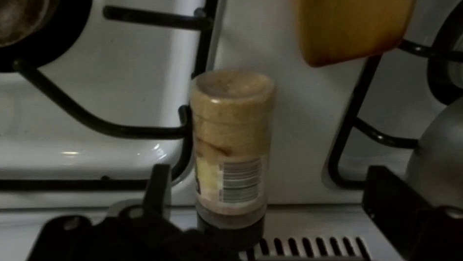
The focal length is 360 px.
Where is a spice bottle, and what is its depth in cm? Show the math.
Location: (232, 141)
Edge pixels: (193, 156), (268, 162)
Span in the image = sqrt((268 - 193)^2 + (162 - 156)^2) = 75 px
Physical span ≈ 4.0 cm
Distance from the camera = focal length * physical span / span in the image = 360 * 4.0 / 75 = 19.2 cm
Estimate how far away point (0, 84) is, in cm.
20.7
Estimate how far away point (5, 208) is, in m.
0.22
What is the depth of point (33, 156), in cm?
22.6
